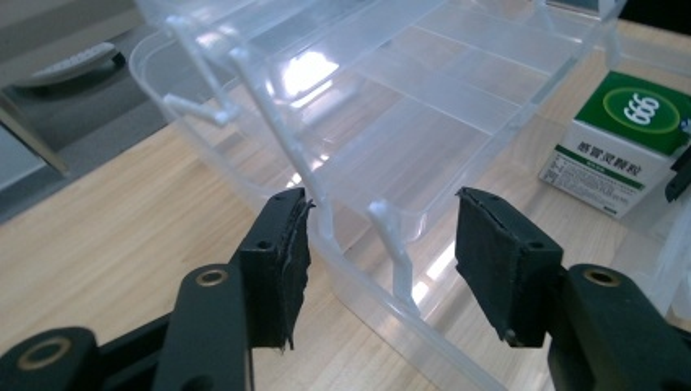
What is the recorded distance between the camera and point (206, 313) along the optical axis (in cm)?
5.9

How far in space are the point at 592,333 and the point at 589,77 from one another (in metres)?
0.41

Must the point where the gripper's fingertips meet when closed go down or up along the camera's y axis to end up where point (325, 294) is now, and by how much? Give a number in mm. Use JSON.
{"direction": "down", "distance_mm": 83}

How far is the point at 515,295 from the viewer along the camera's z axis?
2.93 inches

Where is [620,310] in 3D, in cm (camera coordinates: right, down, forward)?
(4.5, 1.9, 5.8)

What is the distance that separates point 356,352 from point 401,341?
4.0 centimetres

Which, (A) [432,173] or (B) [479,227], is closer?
(B) [479,227]

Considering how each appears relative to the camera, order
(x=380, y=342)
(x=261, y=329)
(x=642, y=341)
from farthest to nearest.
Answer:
(x=380, y=342) > (x=261, y=329) > (x=642, y=341)

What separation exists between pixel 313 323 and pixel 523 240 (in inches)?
10.64

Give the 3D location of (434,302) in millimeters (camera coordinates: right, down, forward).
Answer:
(73, 87, 290)

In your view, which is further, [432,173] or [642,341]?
[432,173]

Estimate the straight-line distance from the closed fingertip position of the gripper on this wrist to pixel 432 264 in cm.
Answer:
21.4

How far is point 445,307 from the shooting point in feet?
0.94

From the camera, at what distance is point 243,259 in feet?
0.24

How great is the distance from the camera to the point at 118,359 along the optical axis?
0.199ft

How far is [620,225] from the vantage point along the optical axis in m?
0.28

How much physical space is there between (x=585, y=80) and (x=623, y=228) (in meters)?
0.18

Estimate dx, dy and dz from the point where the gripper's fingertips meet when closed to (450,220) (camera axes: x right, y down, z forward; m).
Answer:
(0.087, 0.016, 0.214)

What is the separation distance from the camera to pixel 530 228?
0.257 feet

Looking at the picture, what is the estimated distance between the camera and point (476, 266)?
0.300 feet

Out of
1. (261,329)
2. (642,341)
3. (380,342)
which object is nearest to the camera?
(642,341)

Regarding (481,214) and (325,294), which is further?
(325,294)

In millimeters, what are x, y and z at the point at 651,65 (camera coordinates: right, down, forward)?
(303, -129, 349)

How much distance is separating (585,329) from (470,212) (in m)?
0.04

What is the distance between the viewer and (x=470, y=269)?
0.10 m

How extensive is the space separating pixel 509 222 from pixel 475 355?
21.7 cm

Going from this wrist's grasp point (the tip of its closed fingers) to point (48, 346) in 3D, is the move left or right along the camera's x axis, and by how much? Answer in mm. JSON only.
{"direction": "left", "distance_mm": 54}
